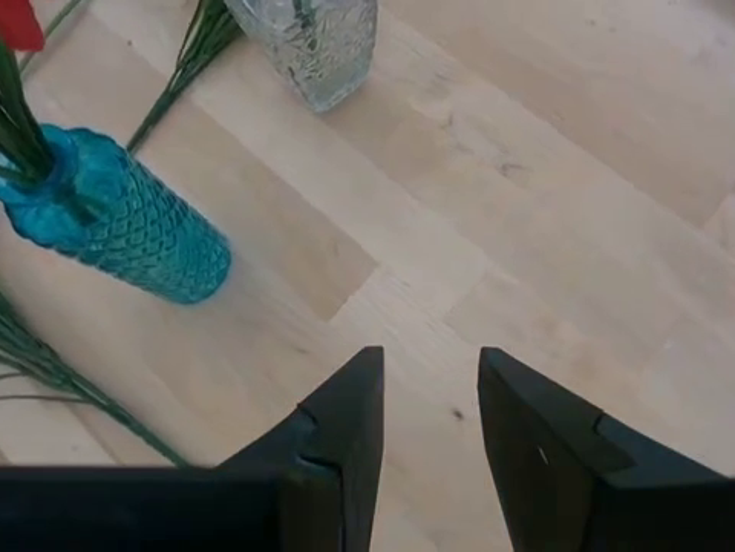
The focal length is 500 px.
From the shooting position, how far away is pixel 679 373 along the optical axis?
264 millimetres

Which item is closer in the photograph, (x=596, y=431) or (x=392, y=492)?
(x=596, y=431)

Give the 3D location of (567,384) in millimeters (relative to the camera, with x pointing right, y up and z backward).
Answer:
(112, -60, -270)

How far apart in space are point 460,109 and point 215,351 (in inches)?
8.66

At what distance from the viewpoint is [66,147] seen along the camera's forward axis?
197 millimetres

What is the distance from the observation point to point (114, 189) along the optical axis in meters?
0.209

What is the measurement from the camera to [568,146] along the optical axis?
12.13 inches

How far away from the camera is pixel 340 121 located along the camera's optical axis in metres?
0.334

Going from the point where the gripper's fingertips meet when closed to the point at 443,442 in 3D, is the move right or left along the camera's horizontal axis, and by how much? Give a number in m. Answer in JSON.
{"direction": "right", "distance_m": 0.026}

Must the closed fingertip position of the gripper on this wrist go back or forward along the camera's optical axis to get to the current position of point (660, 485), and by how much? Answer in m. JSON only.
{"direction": "back", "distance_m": 0.062}

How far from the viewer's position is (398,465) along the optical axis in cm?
27.1

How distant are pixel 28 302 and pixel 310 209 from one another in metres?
0.193

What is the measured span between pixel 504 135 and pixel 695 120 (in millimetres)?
120

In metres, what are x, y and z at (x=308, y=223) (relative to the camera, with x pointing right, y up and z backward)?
(-0.037, 0.034, -0.317)

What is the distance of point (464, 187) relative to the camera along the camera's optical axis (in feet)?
1.016

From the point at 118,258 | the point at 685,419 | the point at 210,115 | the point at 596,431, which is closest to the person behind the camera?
the point at 596,431

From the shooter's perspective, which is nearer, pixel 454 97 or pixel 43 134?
pixel 43 134

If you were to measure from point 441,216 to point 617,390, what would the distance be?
0.142 meters

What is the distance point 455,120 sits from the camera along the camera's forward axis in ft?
1.061

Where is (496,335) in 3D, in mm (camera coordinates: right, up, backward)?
(75, -34, -283)

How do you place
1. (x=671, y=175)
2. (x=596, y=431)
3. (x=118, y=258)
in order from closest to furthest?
(x=596, y=431), (x=118, y=258), (x=671, y=175)

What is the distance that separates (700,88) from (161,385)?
0.386m

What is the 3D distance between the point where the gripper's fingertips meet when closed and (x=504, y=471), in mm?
29

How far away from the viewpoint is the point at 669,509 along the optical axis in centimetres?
4.4

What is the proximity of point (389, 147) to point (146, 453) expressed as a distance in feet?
0.780

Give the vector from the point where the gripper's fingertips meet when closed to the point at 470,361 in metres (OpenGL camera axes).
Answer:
(0.044, -0.030, -0.172)

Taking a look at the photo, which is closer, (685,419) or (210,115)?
(685,419)
